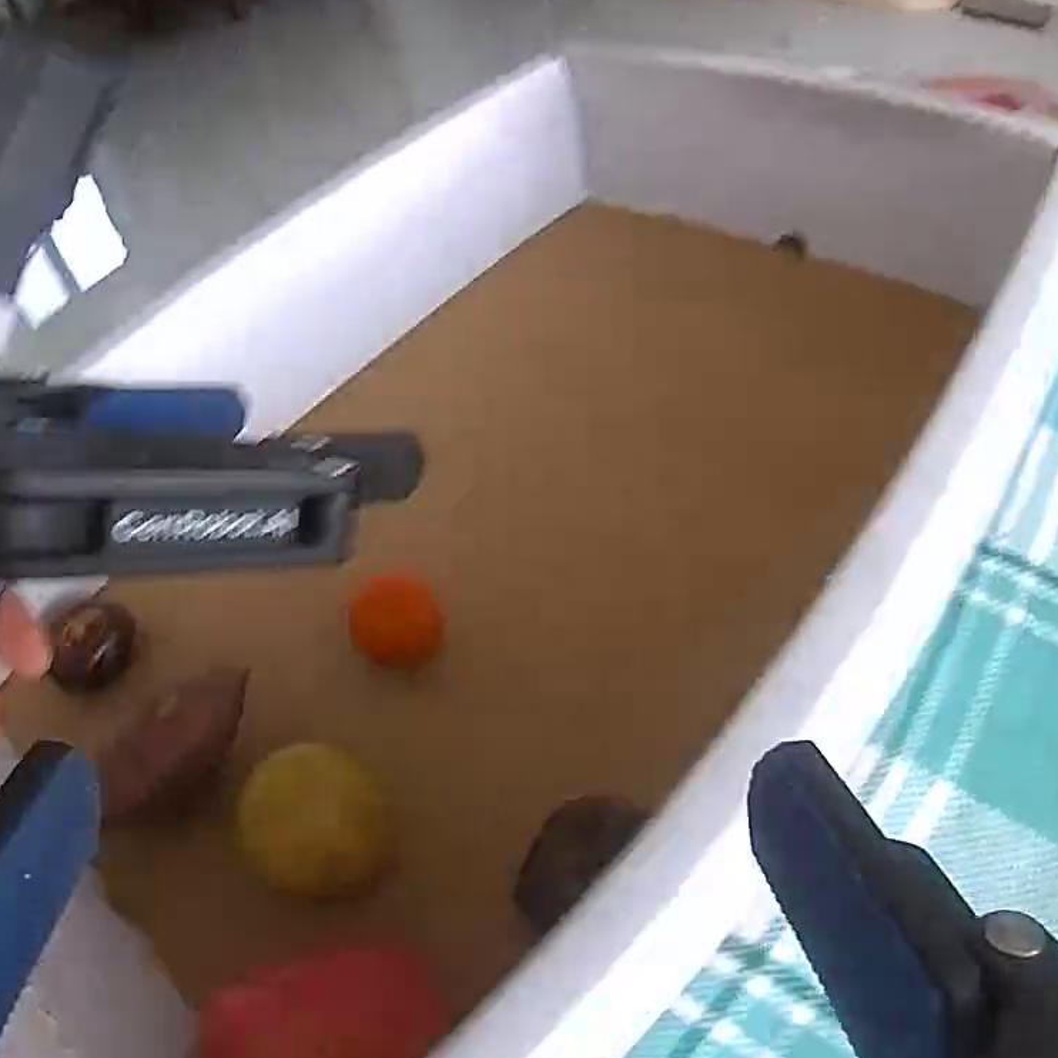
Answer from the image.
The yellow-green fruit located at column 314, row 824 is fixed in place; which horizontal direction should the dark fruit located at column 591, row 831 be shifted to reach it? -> left
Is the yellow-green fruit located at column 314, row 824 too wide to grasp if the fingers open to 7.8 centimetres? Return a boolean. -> false
